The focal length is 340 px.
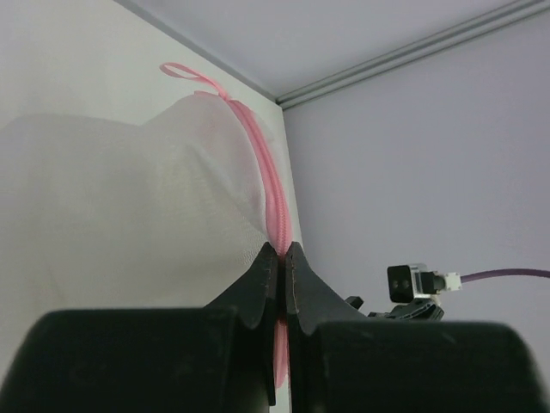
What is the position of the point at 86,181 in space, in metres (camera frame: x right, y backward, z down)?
(-0.200, -0.345, -0.026)

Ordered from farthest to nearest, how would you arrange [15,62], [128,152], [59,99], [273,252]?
[128,152] > [59,99] > [15,62] > [273,252]

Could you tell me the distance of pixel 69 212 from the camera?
324mm

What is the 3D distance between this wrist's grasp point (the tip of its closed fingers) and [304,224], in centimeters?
65.9

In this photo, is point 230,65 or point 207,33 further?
point 230,65

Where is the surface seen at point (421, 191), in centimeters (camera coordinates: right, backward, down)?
(29.1, -68.4, -3.2)

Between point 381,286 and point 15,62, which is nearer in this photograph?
point 15,62

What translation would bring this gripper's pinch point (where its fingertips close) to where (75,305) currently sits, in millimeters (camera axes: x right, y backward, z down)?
(-193, -163, 74)

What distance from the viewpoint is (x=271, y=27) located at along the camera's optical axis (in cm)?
57.2

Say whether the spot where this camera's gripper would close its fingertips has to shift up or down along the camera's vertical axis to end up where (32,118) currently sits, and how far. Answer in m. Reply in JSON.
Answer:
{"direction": "up", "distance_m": 0.103}

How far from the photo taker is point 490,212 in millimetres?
622

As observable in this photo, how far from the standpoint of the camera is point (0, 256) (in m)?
0.270

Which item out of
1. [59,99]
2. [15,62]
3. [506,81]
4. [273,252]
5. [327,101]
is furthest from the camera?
[327,101]

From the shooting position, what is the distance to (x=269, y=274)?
0.102m

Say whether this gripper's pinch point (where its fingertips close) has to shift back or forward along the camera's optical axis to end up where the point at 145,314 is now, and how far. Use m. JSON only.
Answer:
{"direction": "back", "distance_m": 0.114}

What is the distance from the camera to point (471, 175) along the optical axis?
2.105 ft

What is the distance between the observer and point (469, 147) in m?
0.645

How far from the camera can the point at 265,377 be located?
0.064m

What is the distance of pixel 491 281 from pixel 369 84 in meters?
0.471

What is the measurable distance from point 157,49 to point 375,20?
381 mm

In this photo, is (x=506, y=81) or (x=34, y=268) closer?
(x=34, y=268)

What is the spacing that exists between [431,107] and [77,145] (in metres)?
0.636

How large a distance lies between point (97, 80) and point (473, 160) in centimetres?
64.0

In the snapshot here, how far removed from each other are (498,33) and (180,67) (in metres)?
0.595

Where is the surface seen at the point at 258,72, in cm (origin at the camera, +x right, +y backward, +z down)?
(-4.5, -70.9, -28.4)

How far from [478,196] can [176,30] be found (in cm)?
61.4

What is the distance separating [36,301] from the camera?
11.25 inches
